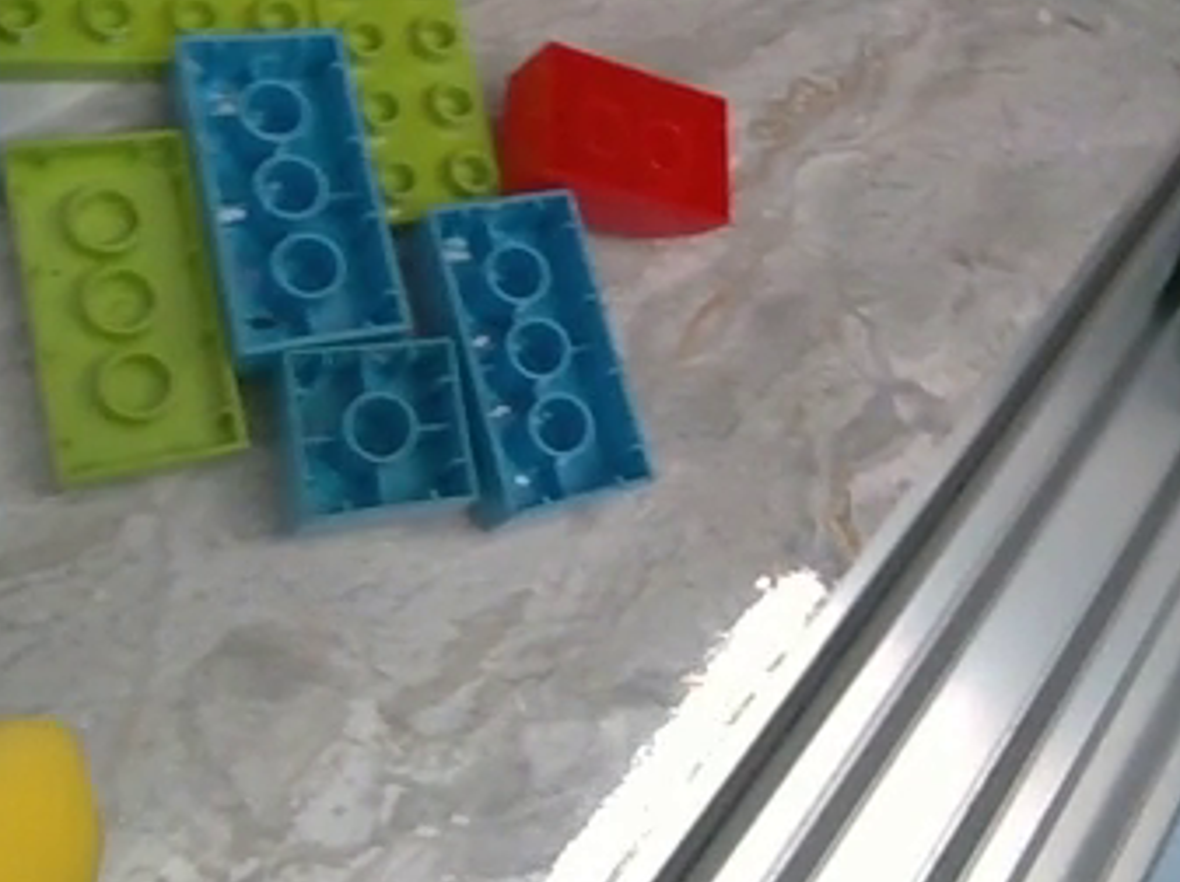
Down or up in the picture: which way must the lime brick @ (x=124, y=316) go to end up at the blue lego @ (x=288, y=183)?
Up.

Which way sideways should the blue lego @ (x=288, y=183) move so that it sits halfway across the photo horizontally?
Right.

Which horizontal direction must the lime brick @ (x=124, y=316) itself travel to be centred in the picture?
Right.

